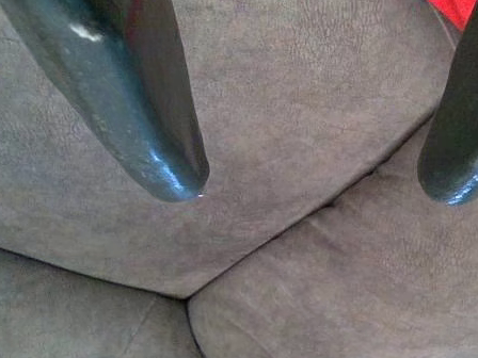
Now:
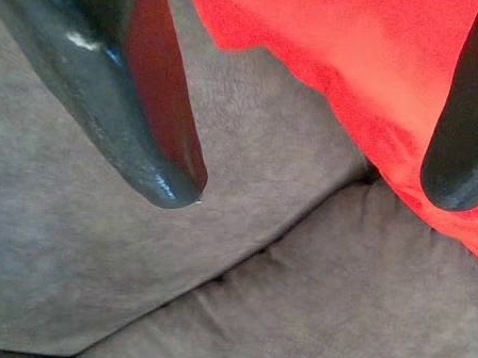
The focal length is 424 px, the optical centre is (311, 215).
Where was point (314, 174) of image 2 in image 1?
[422, 89]
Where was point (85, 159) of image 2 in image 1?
[236, 76]
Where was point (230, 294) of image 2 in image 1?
[345, 212]
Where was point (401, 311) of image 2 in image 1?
out of view
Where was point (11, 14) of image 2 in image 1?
on the gripper
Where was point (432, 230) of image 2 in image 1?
out of view
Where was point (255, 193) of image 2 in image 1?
[371, 108]
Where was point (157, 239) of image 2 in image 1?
[283, 158]
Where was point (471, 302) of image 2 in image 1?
out of view
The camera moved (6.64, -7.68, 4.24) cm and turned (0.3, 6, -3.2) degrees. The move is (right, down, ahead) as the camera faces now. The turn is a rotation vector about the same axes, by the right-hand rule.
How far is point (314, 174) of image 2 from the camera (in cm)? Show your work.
Match in image 1: (422, 89)
Lens distortion: small
With the camera's turn undone = (422, 89) rotated by (-0.3, -6, 3.2) degrees = (382, 99)
Disparity in y = 99 - 174 = -75 px
Pixels from centre = 99 - 215 = -116 px
Depth = (focal length * move down - pixels from centre * move ahead) / disparity = (424 * (-7.68) - (-116) * 4.24) / (-75) = (-3256.32 - (-491.84)) / (-75) = -2764.48 / (-75) = 36.9 cm
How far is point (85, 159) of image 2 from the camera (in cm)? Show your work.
Match in image 1: (236, 76)
Lens distortion: small
With the camera's turn undone = (236, 76) rotated by (-0.3, -6, 3.2) degrees = (197, 70)
Disparity in x = 197 - 85 = 112 px
Pixels from centre = 197 - 311 = -114 px
Depth = (focal length * move right - pixels from centre * move ahead) / disparity = (424 * 6.64 - (-114) * 4.24) / 112 = (2815.36 - (-483.36)) / 112 = 3298.72 / 112 = 29.5 cm
